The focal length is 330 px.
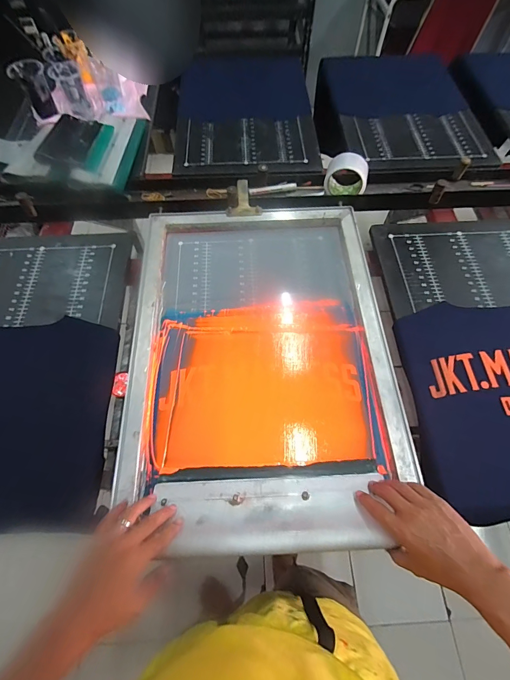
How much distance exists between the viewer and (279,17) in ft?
5.872

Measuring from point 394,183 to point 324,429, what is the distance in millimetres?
652

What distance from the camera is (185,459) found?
55.0 cm

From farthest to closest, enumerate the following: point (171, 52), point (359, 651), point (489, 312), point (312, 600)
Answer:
1. point (171, 52)
2. point (489, 312)
3. point (312, 600)
4. point (359, 651)

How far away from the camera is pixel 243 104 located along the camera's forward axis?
0.964 meters

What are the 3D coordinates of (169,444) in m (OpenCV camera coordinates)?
(-0.142, 0.174, 0.550)

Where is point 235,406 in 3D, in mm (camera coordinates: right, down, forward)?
(-34, 119, 589)

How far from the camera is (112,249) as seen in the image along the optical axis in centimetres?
74.2

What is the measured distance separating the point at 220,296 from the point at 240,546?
0.441 metres

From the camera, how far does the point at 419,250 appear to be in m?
0.736

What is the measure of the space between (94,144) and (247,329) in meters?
0.602

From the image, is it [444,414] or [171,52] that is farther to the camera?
[171,52]

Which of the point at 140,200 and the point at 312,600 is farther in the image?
the point at 140,200

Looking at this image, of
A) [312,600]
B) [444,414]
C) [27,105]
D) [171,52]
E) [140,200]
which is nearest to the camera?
[312,600]

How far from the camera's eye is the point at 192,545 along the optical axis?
1.439ft

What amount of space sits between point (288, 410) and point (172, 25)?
5.546 feet

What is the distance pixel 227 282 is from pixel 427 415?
1.498 ft

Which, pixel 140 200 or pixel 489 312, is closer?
pixel 489 312

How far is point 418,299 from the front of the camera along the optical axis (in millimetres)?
678

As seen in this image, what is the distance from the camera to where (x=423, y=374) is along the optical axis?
0.607 meters

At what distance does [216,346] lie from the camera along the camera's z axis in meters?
0.632

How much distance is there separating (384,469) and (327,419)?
4.54 inches

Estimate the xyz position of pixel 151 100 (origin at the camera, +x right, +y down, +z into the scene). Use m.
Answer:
(-0.316, -0.729, 1.012)
